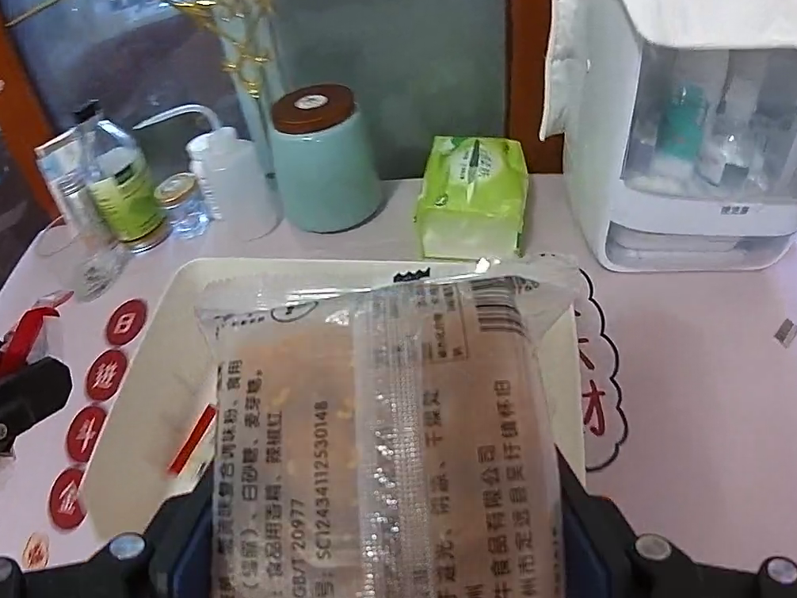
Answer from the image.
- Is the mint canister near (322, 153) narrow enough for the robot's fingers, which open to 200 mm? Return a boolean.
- True
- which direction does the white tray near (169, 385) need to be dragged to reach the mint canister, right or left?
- Right.
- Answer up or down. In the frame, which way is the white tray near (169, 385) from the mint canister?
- Down.
